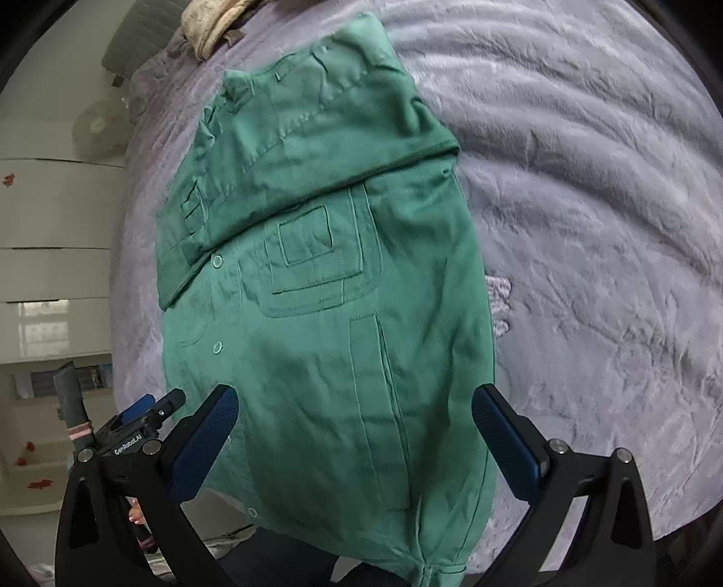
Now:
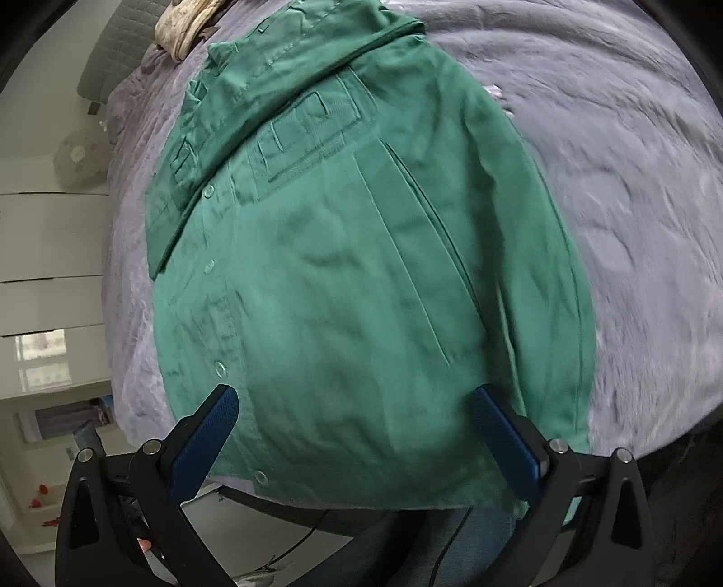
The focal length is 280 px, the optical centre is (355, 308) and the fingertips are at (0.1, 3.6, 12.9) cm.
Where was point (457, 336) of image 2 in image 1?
[393, 497]
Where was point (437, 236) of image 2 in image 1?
[397, 433]
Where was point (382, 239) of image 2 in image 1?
[356, 422]
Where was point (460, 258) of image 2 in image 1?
[409, 452]
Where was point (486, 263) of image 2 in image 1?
[424, 466]
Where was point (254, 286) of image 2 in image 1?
[256, 394]
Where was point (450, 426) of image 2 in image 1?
[380, 541]
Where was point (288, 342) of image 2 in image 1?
[281, 451]
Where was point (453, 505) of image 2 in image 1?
[387, 568]
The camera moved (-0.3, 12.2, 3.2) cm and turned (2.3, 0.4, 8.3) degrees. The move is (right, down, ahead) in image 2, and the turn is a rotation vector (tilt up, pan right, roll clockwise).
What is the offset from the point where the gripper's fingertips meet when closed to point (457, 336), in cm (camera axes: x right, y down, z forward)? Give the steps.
Same point in image 1: (393, 497)
Lens distortion: too large to triangulate
Depth by eye ≈ 12.4 cm
Right of the camera ≈ 4.7 cm
Down from the camera ≈ 1.3 cm
From the fingertips = (right, down, depth) - fingertips = (4.7, 1.3, 12.4) - (0.1, 3.6, 12.9) = (4.6, -2.3, -0.5) cm
Between the fingers? no
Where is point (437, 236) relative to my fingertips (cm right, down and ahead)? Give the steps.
Same point in image 1: (397, 433)
Lens distortion: too large to triangulate
Depth by eye ≈ 13.3 cm
Right of the camera ≈ 4.1 cm
Down from the camera ≈ -3.6 cm
From the fingertips = (right, down, depth) - fingertips = (4.1, -3.6, 13.3) - (0.1, 3.6, 12.9) = (4.0, -7.2, 0.4) cm
Between the fingers? no
